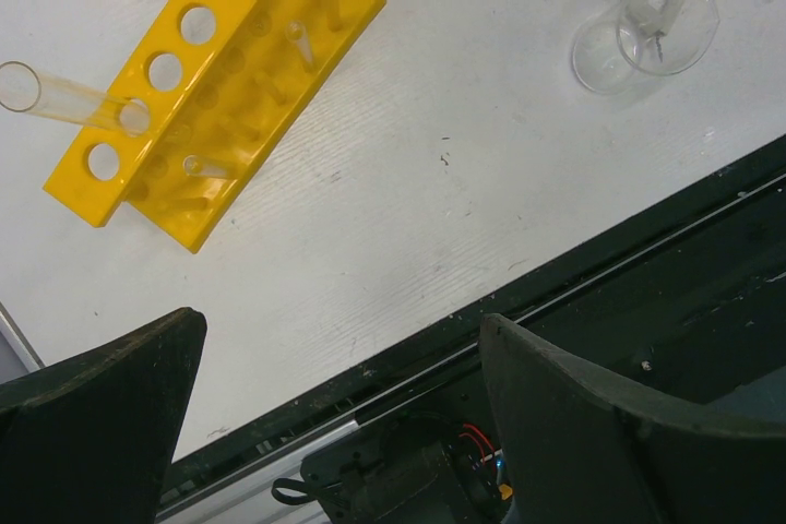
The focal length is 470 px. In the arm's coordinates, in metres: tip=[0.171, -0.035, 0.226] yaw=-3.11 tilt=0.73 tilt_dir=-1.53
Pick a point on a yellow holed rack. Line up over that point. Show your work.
Yellow holed rack: at (257, 71)
Going straight down, the gripper lands at: (352, 245)
Gap right in the picture: about -0.068 m
Gap up in the picture: about 0.125 m
Picture right, in the arm's axes = (cos(yaw), sin(yaw)) = (cos(-3.11), sin(-3.11)) = (-1.000, -0.032)
Picture up, in the arm's axes = (-sin(yaw), cos(yaw)) = (0.032, -1.000)
Move = gap right * picture right + gap up * picture up = -0.068 * (-1.000, -0.032) + 0.125 * (0.032, -1.000) = (0.072, -0.123) m
Goal = tip + move = (0.171, -0.035) + (0.072, -0.123) = (0.243, -0.158) m
Distance to move = sqrt(0.072^2 + (-0.123)^2) = 0.143 m
Already lined up (within 0.02 m)? 0.143 >= 0.02, so no
